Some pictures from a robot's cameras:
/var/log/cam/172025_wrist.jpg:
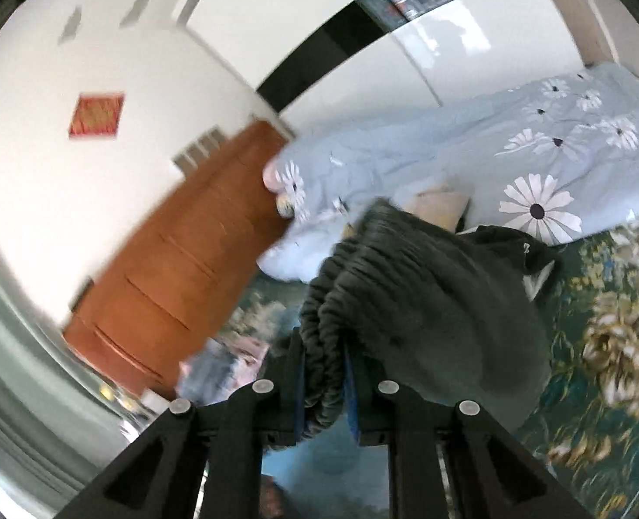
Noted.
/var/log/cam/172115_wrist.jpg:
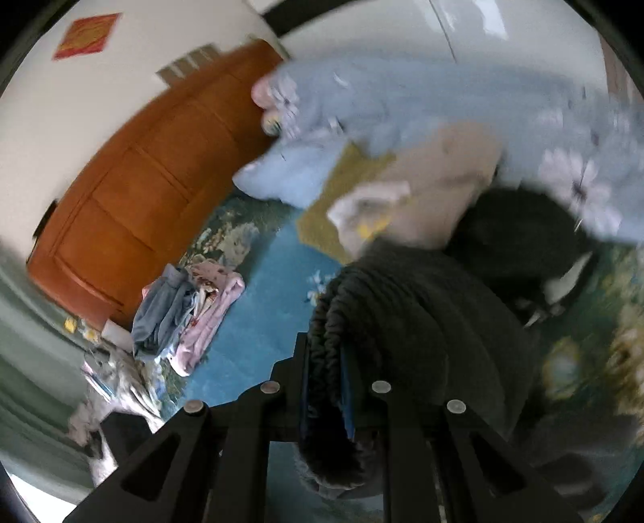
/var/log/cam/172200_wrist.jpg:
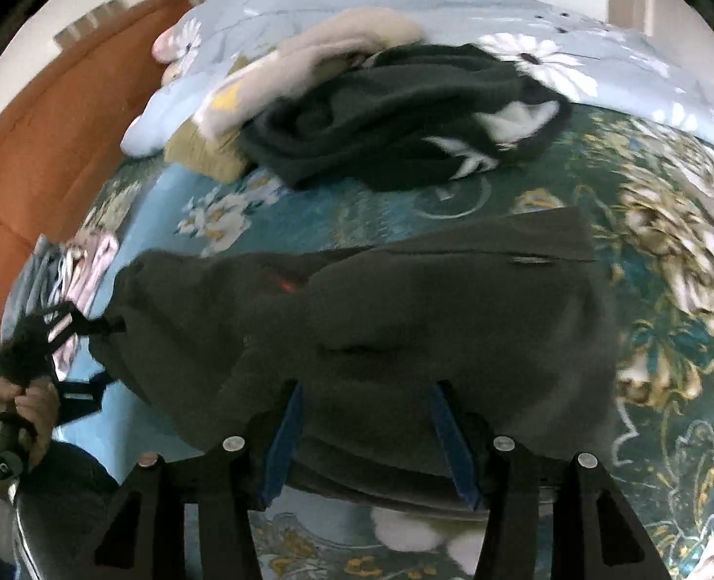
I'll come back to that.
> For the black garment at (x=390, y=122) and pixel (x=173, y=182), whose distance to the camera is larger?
It's pixel (x=173, y=182).
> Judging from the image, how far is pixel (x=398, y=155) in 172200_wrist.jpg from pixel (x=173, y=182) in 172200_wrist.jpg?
Approximately 475 millimetres.
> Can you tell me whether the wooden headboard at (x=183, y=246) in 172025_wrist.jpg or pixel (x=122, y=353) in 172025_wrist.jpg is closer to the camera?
It's pixel (x=122, y=353) in 172025_wrist.jpg.
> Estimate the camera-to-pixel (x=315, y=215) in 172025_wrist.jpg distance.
I'd estimate 1121 millimetres.
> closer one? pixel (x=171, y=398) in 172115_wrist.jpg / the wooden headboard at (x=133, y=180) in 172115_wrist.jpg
That would be pixel (x=171, y=398) in 172115_wrist.jpg.
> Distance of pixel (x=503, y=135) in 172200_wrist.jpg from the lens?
I'd estimate 240 millimetres.
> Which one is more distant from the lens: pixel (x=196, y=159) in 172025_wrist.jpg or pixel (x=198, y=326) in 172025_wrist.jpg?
The farther one is pixel (x=196, y=159) in 172025_wrist.jpg.
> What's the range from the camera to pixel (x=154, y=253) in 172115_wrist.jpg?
About 845 millimetres from the camera.
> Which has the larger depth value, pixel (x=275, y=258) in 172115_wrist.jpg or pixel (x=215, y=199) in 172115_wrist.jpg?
Pixel (x=215, y=199) in 172115_wrist.jpg is further away.
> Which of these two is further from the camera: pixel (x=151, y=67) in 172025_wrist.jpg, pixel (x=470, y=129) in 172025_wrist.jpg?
Pixel (x=151, y=67) in 172025_wrist.jpg, it's more distant.
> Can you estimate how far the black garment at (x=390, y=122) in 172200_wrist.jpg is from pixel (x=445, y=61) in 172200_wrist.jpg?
Roughly 134 millimetres.
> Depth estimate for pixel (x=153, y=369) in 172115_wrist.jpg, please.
About 627 millimetres from the camera.
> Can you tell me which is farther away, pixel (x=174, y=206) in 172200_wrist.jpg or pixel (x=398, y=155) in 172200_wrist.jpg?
I'd go with pixel (x=174, y=206) in 172200_wrist.jpg.
